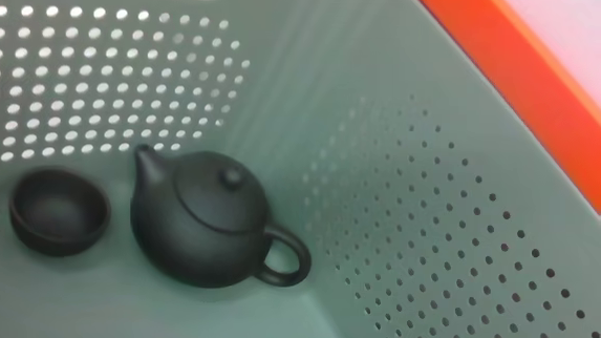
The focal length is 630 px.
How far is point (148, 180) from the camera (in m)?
0.34
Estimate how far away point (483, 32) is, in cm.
26.7
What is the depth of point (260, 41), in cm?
32.6
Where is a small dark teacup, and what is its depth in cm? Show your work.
Position in the image: (61, 210)
Edge pixels: (13, 191), (102, 235)
Apparent size = sqrt((102 - 13)^2 + (235 - 191)^2) = 99 px
Real size: about 4.9 cm
Distance from the camera = focal length * real size / apparent size = 630 * 4.9 / 99 = 31.2 cm
